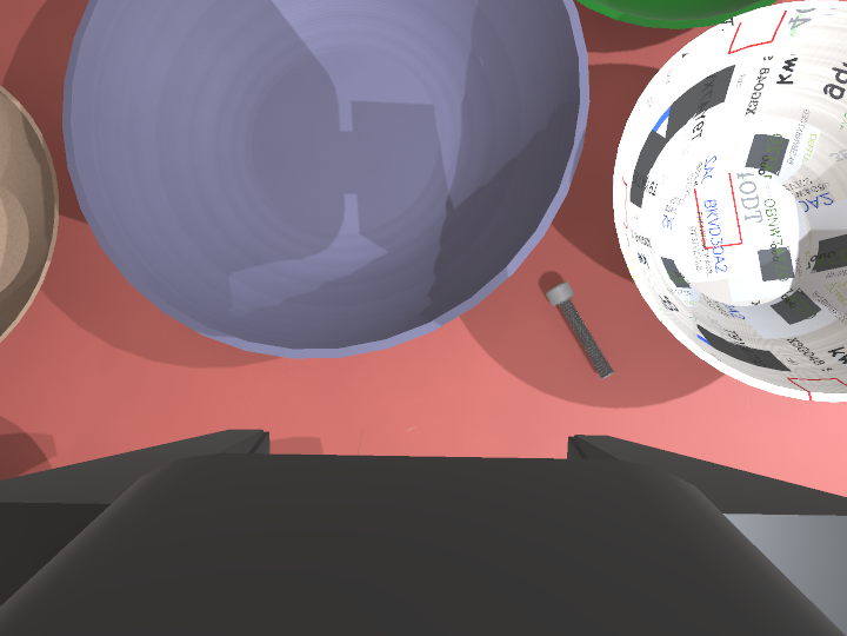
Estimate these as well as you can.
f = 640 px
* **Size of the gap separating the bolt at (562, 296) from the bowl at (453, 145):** 3.1 centimeters
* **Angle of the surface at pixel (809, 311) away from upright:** 34 degrees
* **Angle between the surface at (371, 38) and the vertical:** 83 degrees
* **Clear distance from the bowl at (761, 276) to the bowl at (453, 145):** 1.3 centimeters
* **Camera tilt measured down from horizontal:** 83 degrees
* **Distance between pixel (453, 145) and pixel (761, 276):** 12.6 centimeters
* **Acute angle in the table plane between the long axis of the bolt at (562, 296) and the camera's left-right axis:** 61 degrees
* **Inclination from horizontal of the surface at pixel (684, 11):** 41 degrees
